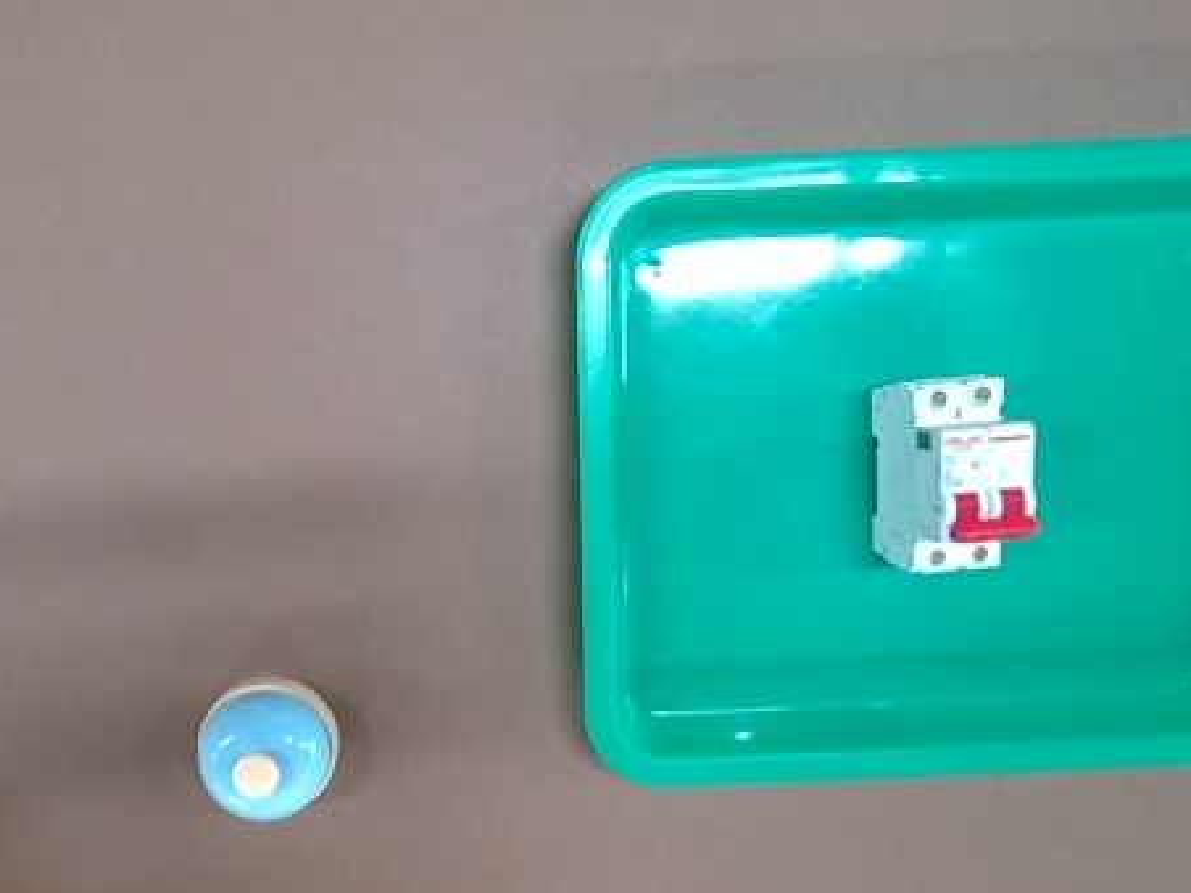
To slide the breaker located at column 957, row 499 toward the centre of the photo, which side of it should you push on, left or right? right
To keep the breaker in view, which half of the photo should you cover, the left or right? left
